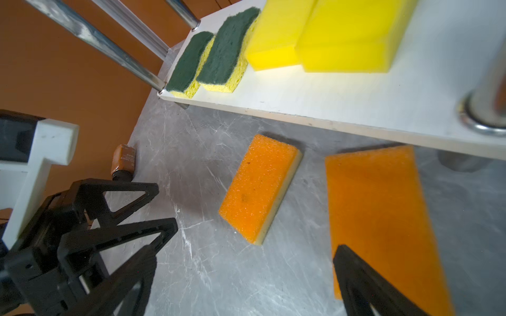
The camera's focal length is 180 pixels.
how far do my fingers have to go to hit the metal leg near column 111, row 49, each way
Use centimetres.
23.9 left, then 10.0 up, then 30.3 forward
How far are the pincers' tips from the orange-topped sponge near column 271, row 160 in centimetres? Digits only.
13.6
